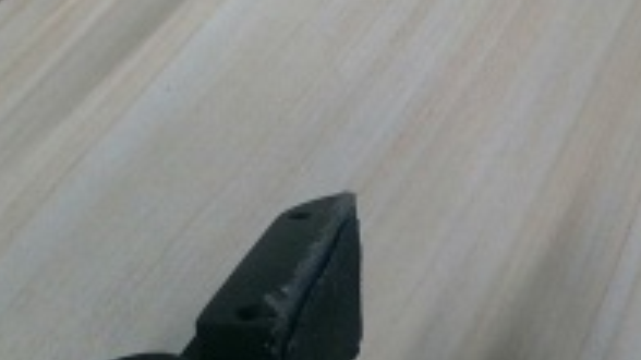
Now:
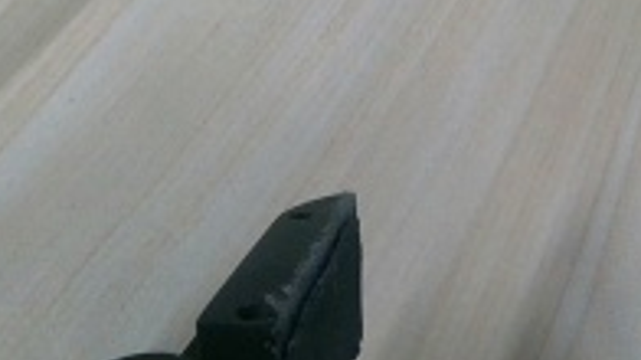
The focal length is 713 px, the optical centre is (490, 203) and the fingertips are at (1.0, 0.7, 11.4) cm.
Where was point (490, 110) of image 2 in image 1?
[544, 113]
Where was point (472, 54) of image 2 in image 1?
[529, 61]
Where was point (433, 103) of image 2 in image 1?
[492, 104]
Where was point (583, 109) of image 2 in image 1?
[629, 116]
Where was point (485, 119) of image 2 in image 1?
[540, 121]
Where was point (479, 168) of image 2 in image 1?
[534, 165]
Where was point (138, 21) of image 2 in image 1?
[228, 20]
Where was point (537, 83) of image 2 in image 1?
[587, 90]
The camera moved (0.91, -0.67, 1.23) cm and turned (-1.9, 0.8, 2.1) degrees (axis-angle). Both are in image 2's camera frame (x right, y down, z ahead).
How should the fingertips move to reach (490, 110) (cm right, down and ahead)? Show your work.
Match in image 1: (544, 113)
Lens distortion: small
Corrected for the turn = (544, 113) rotated by (1.9, -0.8, -2.1) degrees = (530, 87)
Shift in x = 530 − 490 = 40 px
Pixels from centre = 530 − 490 = 40 px
Depth = (focal length × move right − pixels from centre × move ahead) / shift = (713 × 0.91 − 40 × 1.23) / 40 = (648.83 − 49.2) / 40 = 599.63 / 40 = 15.0 cm
Right of the camera = (x − centre x) × depth / focal length = (490 − 490) × 15.0 / 713 = 0.0 cm
Down from the camera = (y − centre y) × depth / focal length = (110 − 203) × 15.0 / 713 = -2.0 cm
From the fingertips = (right, down, depth) − fingertips = (0.0, -2.0, 15.0) − (1.0, 0.7, 11.4) = (-1.0, -2.7, 3.6) cm
Between the fingers? no
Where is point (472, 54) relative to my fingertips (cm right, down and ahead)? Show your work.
Match in image 1: (529, 61)
Lens distortion: small
Corrected for the turn = (529, 61) rotated by (1.9, -0.8, -2.1) degrees = (514, 35)
Shift in x = 514 − 472 = 42 px
Pixels from centre = 514 − 490 = 24 px
Depth = (focal length × move right − pixels from centre × move ahead) / shift = (713 × 0.91 − 24 × 1.23) / 42 = (648.83 − 29.52) / 42 = 619.31 / 42 = 14.7 cm
Right of the camera = (x − centre x) × depth / focal length = (472 − 490) × 14.7 / 713 = -0.4 cm
Down from the camera = (y − centre y) × depth / focal length = (54 − 203) × 14.7 / 713 = -3.1 cm
From the fingertips = (right, down, depth) − fingertips = (-0.4, -3.1, 14.7) − (1.0, 0.7, 11.4) = (-1.4, -3.8, 3.3) cm
Between the fingers? no
